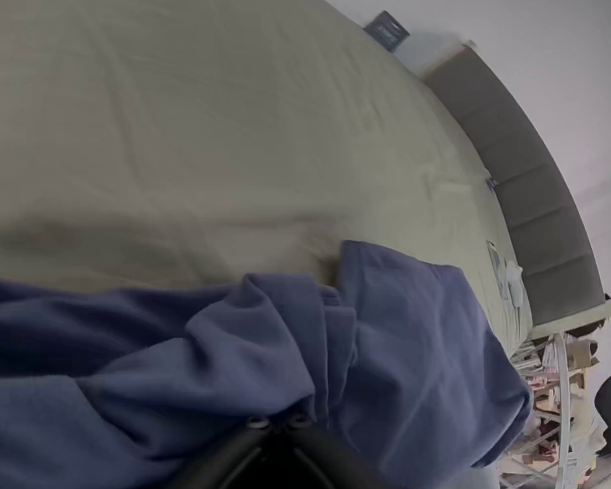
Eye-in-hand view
Between the spot at pixel [102, 248] and the spot at pixel [238, 56], the object deeper in the scene is the spot at pixel [238, 56].
The camera is separated from the spot at pixel [409, 133] by 41.1 cm.
Along the camera's viewing axis, the spot at pixel [166, 55] is 14.6 cm out.
